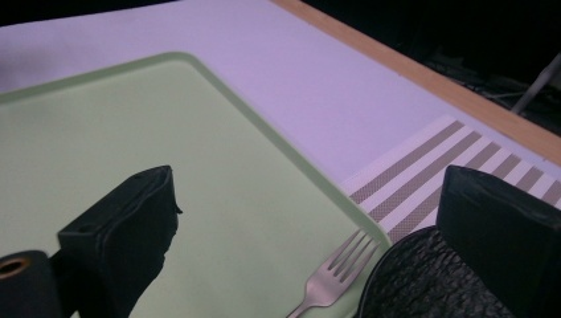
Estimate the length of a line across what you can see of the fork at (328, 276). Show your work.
Real span: about 2.3 cm
Edge pixels: (320, 268), (344, 292)
Span in pixels = sqrt((344 - 320)^2 + (292 - 268)^2) = 34 px
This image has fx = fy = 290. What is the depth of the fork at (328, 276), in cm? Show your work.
Distance = focal length * real span / span in pixels = 290 * 2.3 / 34 = 19.6 cm
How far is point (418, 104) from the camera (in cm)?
37.2
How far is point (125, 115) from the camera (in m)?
0.31
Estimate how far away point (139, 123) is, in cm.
30.6
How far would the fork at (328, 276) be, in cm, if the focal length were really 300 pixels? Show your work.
Distance = focal length * real span / span in pixels = 300 * 2.3 / 34 = 20.3 cm
